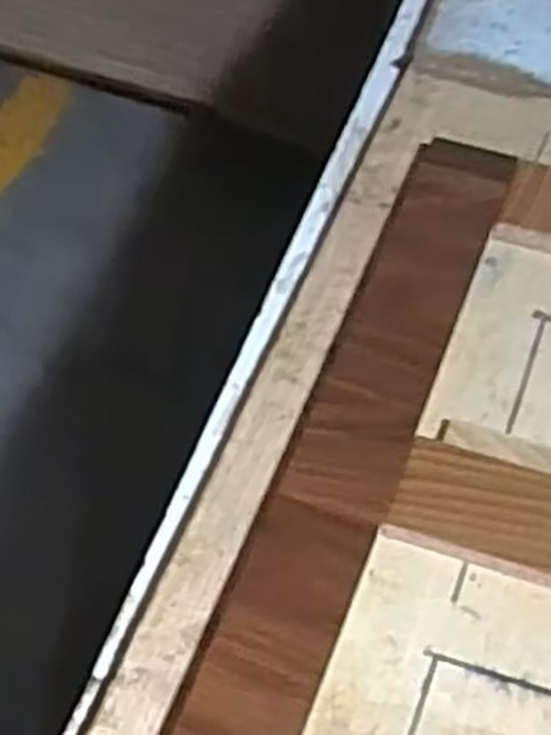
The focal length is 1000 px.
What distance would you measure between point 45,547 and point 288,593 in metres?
1.09

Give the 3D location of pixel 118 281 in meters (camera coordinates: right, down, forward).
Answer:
(-0.271, -0.143, 1.793)

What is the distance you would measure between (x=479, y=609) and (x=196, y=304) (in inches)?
50.61

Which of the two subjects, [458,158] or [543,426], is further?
[458,158]

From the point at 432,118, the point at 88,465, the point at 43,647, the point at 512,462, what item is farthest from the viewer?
the point at 88,465

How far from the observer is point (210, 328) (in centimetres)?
172.9

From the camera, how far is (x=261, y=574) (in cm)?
51.3

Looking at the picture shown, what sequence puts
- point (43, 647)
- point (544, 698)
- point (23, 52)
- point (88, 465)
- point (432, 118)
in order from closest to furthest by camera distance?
point (544, 698)
point (432, 118)
point (43, 647)
point (88, 465)
point (23, 52)

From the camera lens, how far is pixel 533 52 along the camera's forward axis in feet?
2.58

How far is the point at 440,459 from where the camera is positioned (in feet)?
1.81

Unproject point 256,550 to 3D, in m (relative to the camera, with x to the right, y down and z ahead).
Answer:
(-0.010, 0.098, 0.525)

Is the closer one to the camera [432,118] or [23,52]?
[432,118]

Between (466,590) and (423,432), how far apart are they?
0.10 meters

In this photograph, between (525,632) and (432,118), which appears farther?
(432,118)

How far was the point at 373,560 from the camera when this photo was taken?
52.5 cm

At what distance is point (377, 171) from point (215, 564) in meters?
0.32

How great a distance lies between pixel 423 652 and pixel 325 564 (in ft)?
0.23

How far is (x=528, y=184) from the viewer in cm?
67.9

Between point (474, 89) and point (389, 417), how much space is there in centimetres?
30.9

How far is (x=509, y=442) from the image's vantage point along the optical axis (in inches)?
22.30

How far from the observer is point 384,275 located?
0.64 meters

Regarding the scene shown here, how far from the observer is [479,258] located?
25.42 inches

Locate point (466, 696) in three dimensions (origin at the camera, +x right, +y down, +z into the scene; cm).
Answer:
(9.7, 16.6, 48.3)
